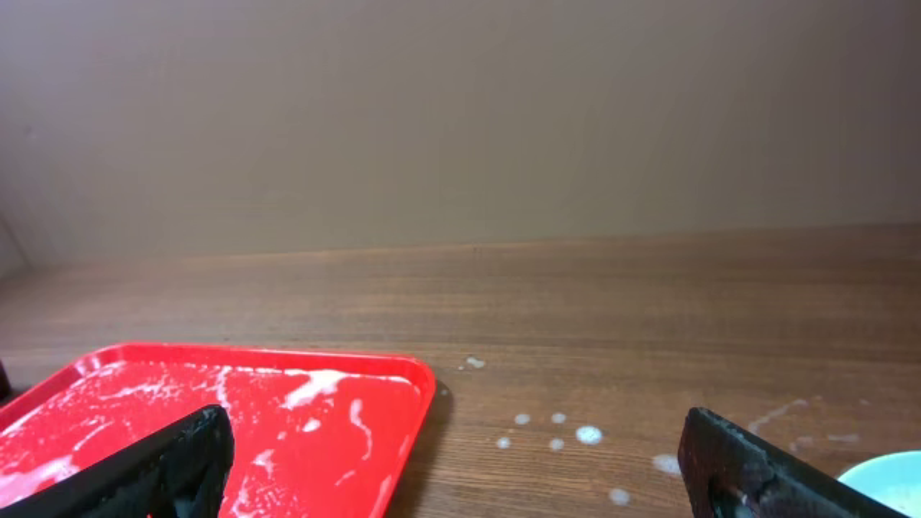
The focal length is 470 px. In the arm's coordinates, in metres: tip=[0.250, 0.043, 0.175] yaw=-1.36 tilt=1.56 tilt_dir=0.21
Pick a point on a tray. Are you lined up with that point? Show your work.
Tray: at (288, 417)
Going straight down, the gripper lands: below the image
Error right in the image ≈ -0.166 m
Error up in the image ≈ 0.213 m
Image right, in the arm's axes = (cos(yaw), sin(yaw)) = (cos(-1.36), sin(-1.36)) = (0.209, -0.978)
Image up, in the arm's axes = (-sin(yaw), cos(yaw)) = (0.978, 0.209)
Move = error right × image right + error up × image up = -0.166 × (0.209, -0.978) + 0.213 × (0.978, 0.209) = (0.174, 0.207) m
Goal = tip + move = (0.250, 0.043) + (0.174, 0.207) = (0.424, 0.250) m
Length of the move = √(0.174² + 0.207²) = 0.270 m
Lined up (within 0.02 m)? 0.270 ≥ 0.02, so no
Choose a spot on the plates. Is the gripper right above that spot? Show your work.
Plates: at (891, 488)
Going straight down, the gripper lands: below the image
Error right in the image ≈ 0.198 m
Error up in the image ≈ 0.094 m
Image right, in the arm's axes = (cos(yaw), sin(yaw)) = (cos(-1.36), sin(-1.36)) = (0.209, -0.978)
Image up, in the arm's axes = (-sin(yaw), cos(yaw)) = (0.978, 0.209)
Move = error right × image right + error up × image up = 0.198 × (0.209, -0.978) + 0.094 × (0.978, 0.209) = (0.133, -0.174) m
Goal = tip + move = (0.250, 0.043) + (0.133, -0.174) = (0.383, -0.131) m
Length of the move = √(0.133² + (-0.174)²) = 0.219 m
Lined up (within 0.02 m)? 0.219 ≥ 0.02, so no
